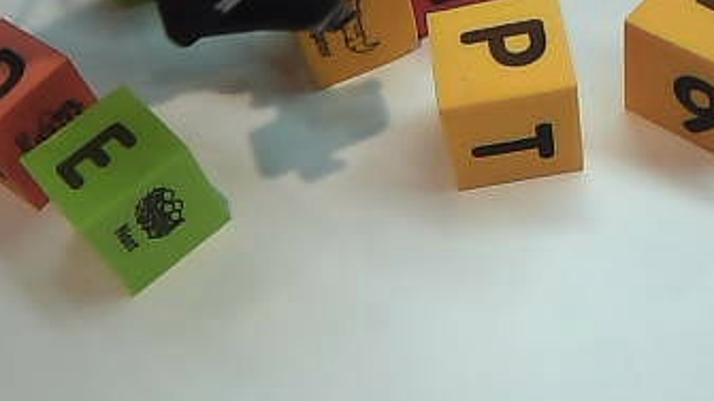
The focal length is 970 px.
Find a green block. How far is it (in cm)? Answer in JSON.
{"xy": [116, 169], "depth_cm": 36.7}
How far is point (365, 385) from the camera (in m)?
0.346
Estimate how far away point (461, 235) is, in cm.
37.3
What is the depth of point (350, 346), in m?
0.356
